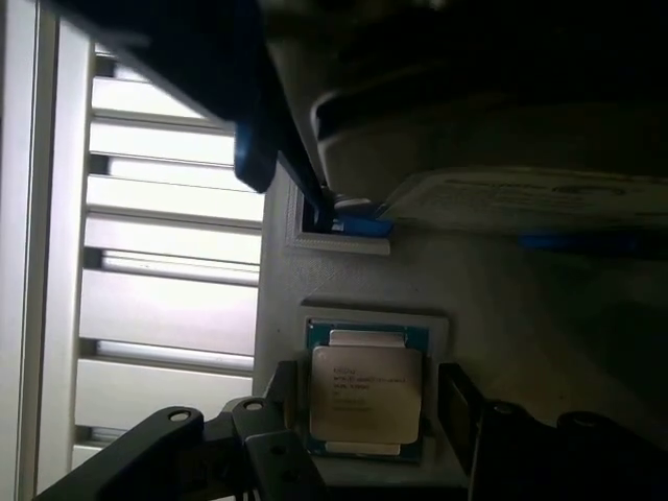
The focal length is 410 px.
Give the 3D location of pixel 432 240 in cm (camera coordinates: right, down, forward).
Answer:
(4.0, -0.6, 16.4)

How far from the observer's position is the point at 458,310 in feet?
0.543

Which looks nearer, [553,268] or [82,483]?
[82,483]

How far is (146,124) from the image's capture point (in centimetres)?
17.1

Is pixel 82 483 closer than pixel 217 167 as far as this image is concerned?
Yes

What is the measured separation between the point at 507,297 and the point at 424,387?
0.161 ft

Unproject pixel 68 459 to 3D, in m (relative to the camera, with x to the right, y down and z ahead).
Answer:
(-0.118, 0.091, 0.180)

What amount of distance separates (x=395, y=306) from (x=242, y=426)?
88mm

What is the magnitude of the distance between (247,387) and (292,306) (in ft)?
0.140

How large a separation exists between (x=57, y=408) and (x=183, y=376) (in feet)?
0.192

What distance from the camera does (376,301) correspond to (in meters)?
0.166

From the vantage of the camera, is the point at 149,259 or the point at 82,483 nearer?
the point at 82,483

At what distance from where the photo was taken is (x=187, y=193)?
0.172 m

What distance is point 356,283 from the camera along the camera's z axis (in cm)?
16.6

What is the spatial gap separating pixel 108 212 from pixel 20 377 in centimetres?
8.3

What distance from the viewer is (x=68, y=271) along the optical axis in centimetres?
17.6

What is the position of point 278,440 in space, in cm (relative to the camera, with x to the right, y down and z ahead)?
(-1.1, 3.7, 8.2)

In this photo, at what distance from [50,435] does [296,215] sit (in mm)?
156

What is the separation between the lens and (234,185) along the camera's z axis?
17.1 cm

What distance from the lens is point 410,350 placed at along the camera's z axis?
6.08 inches

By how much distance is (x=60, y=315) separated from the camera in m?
0.177
